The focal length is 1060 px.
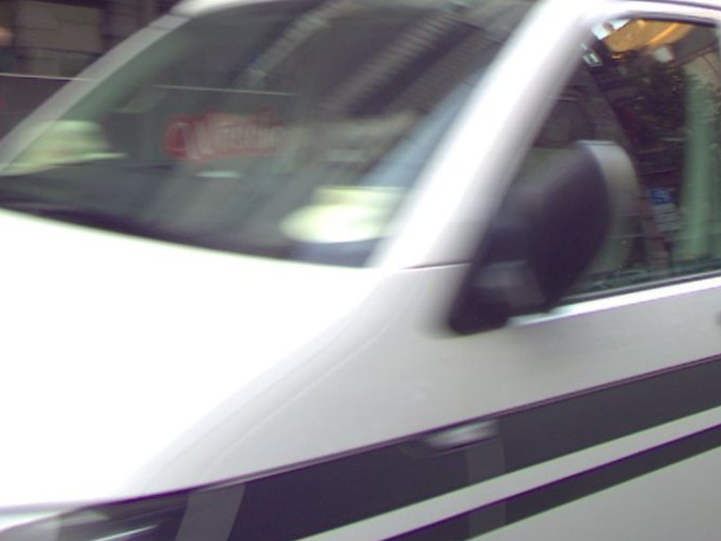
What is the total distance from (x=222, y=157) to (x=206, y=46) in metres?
0.86

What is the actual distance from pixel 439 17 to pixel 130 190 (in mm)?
723

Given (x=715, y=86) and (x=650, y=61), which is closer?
(x=650, y=61)

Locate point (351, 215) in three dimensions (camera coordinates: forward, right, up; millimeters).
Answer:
(3591, -32, 183)

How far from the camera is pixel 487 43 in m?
2.06

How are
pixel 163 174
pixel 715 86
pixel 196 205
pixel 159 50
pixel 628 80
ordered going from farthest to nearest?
pixel 159 50 > pixel 715 86 > pixel 163 174 > pixel 628 80 > pixel 196 205

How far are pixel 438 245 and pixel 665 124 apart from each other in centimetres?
90

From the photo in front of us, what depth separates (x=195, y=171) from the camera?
7.90ft

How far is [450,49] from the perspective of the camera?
2.11 m

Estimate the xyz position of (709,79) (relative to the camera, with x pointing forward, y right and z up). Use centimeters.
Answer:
(275, 89, 48)

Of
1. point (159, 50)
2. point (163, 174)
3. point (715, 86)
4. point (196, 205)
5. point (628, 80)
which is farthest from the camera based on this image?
point (159, 50)

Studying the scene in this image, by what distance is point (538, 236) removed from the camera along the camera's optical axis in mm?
2912

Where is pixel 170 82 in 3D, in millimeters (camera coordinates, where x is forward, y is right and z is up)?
(3125, -573, 544)

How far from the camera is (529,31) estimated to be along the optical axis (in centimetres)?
194

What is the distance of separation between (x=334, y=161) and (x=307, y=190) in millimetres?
81

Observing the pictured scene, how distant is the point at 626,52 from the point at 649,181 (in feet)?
1.26

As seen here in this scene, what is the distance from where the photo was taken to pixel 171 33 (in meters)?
2.95

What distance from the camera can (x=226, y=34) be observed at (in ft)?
10.3

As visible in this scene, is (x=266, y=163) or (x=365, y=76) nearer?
(x=365, y=76)

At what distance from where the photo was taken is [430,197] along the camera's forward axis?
3335 mm

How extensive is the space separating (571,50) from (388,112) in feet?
1.47

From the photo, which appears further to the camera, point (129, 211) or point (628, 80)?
point (628, 80)

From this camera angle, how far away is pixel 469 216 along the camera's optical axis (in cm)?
314
